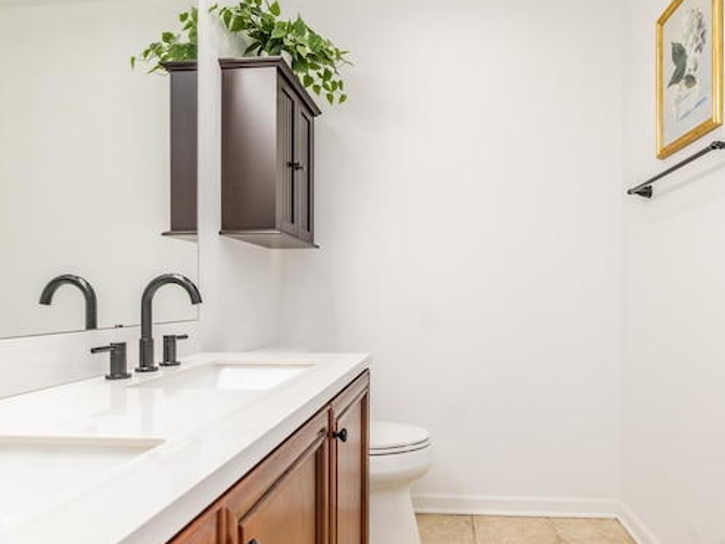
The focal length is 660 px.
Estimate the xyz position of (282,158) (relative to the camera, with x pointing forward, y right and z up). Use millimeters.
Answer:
(2320, -283, 398)

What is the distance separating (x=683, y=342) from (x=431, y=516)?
1.37 m

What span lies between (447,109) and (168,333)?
175cm

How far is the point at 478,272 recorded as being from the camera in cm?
302

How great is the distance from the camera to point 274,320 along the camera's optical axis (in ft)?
9.90

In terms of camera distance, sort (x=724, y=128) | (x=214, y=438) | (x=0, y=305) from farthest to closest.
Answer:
1. (x=724, y=128)
2. (x=0, y=305)
3. (x=214, y=438)

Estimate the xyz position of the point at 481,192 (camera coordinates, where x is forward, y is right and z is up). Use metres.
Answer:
(3.03, 0.54, 0.36)

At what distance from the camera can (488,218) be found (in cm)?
302

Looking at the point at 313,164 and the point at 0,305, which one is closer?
the point at 0,305

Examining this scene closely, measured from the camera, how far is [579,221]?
299cm

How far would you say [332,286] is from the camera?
10.1 feet

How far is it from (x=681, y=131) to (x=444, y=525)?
1.81 metres

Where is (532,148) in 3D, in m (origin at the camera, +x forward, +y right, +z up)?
(3.01, 0.76, 0.56)

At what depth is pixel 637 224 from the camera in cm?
273

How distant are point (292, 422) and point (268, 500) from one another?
14 cm

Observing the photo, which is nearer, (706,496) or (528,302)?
(706,496)

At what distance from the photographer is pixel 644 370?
103 inches

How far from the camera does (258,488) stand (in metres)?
0.95

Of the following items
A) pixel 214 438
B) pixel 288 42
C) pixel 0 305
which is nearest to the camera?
pixel 214 438

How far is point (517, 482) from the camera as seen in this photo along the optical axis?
3015mm

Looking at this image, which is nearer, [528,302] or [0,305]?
[0,305]

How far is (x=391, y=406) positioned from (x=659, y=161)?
1.52 meters

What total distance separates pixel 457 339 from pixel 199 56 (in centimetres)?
167
